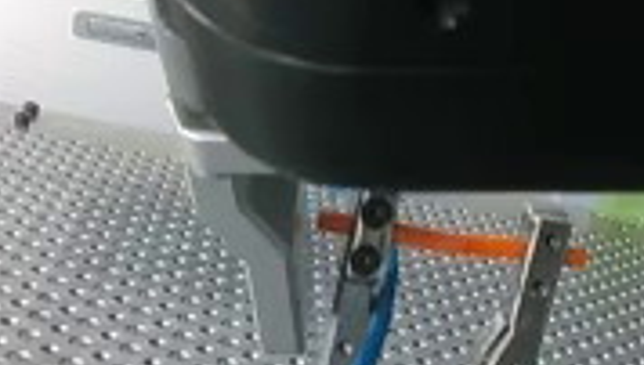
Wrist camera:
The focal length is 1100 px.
In this picture, how far from the camera is pixel (59, 34)? A rough figure will do. Reply in plain English.
Pixel (59, 34) sits about 121 cm away.

From the camera, how far is pixel (128, 34)? A rough figure will do. Reply in plain English.
Estimated at 120 cm.

What depth would a depth sensor at the camera report for pixel (23, 305)? A rough figure will do. Reply in plain English.
The camera is 48 cm from pixel (23, 305).

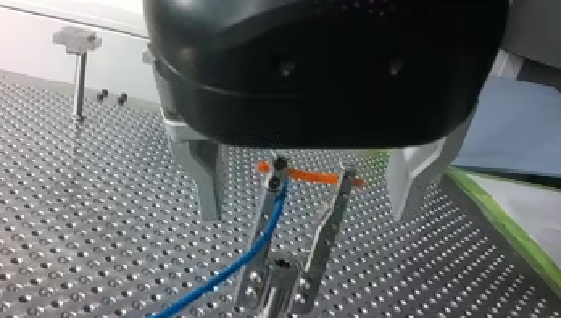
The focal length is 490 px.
In this picture, how far from the camera is pixel (418, 291)? A rough figure will do. Reply in plain English.
Pixel (418, 291) sits about 43 cm away.

From the camera, how far is pixel (45, 2)? A rough figure will do. Reply in plain English.
Estimated at 116 cm.

What depth would a depth sensor at the camera report for pixel (334, 273)? A rough figure will do. Reply in plain English.
The camera is 43 cm from pixel (334, 273).

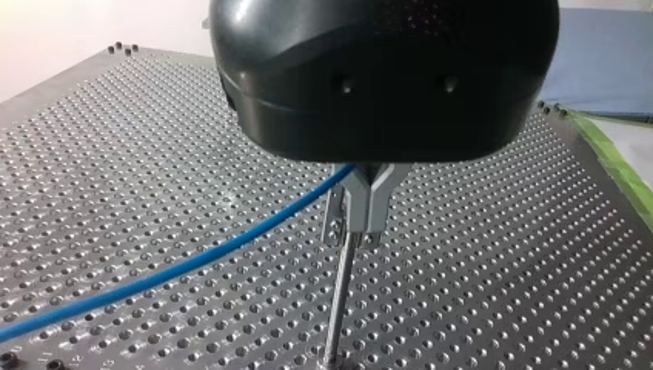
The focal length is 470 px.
In this picture, how far from the camera is the thin metal post at (339, 301)? A rough figure will do. Reply in plain English.
The thin metal post at (339, 301) sits about 28 cm away.

From the camera, how far is pixel (22, 195)? A rough figure will do. Reply in plain English.
Estimated at 44 cm.

What depth would a depth sensor at the camera report for pixel (120, 62)? A rough figure will do. Reply in plain English.
The camera is 78 cm from pixel (120, 62).

